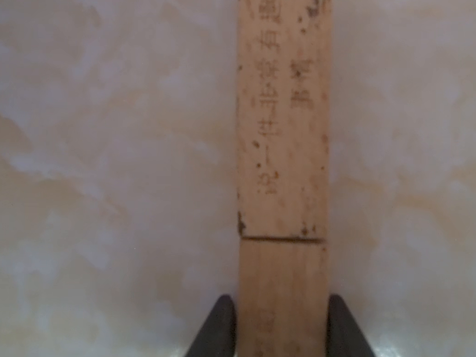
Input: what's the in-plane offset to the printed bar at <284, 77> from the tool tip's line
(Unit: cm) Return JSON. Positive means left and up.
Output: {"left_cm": -0.1, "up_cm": 6.5}
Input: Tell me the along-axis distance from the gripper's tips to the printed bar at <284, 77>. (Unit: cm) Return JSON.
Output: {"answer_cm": 1.3}
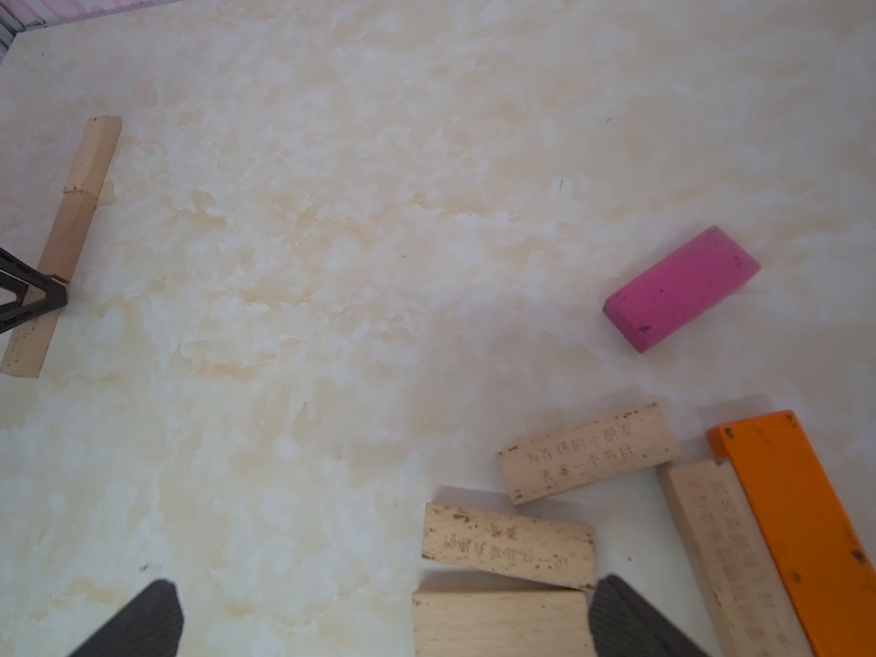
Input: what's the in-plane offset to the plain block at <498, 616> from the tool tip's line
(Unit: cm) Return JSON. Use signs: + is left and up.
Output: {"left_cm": -5.2, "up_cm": -9.0}
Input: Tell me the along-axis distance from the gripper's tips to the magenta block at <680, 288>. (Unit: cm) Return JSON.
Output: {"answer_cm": 13.5}
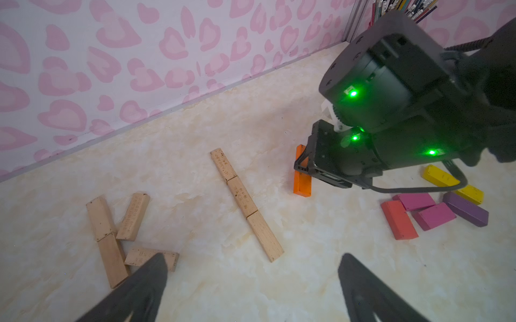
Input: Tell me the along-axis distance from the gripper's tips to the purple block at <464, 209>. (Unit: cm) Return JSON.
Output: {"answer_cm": 18.5}
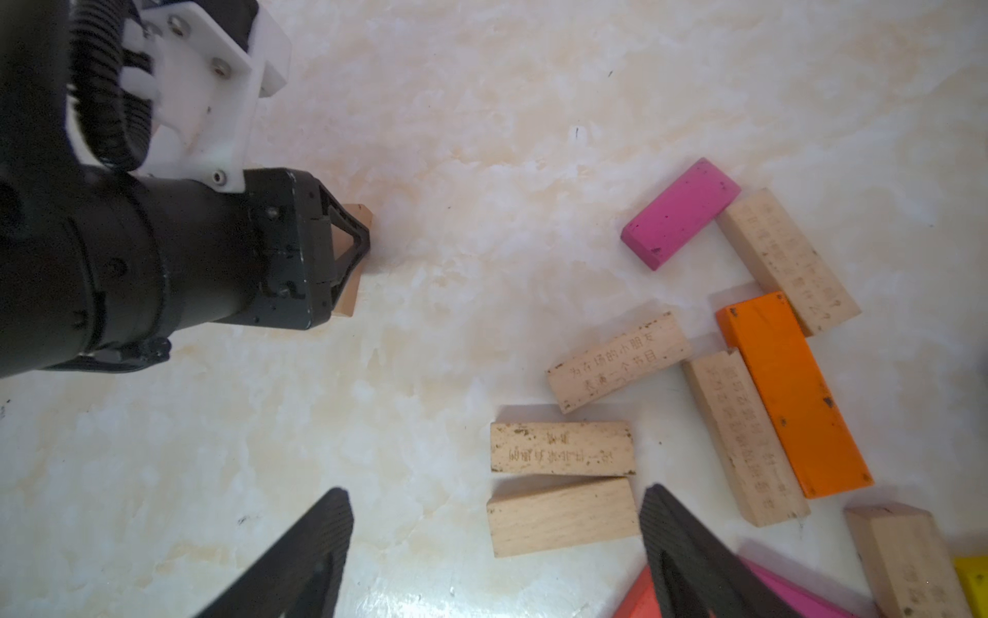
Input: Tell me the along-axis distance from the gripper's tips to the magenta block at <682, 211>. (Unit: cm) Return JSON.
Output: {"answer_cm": 13.9}
